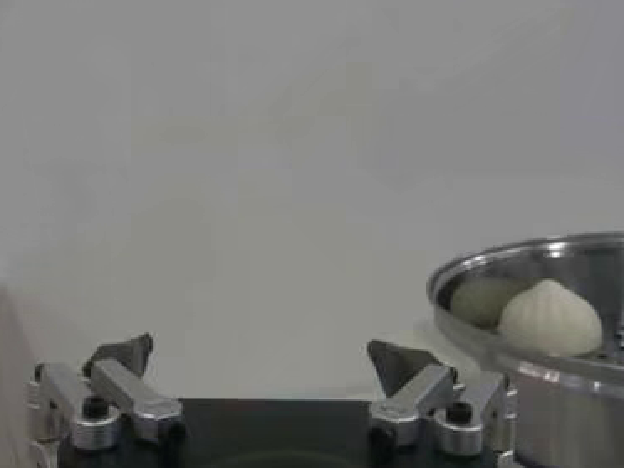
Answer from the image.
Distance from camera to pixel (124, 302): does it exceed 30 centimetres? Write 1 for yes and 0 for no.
1
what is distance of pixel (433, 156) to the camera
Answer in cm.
About 67.9 centimetres from the camera.
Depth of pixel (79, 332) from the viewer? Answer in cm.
69.1 centimetres or so.
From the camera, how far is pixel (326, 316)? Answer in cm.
The camera is 71.2 centimetres from pixel (326, 316).
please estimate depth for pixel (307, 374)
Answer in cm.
72.6 centimetres or so.
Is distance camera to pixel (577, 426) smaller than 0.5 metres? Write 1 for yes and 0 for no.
1
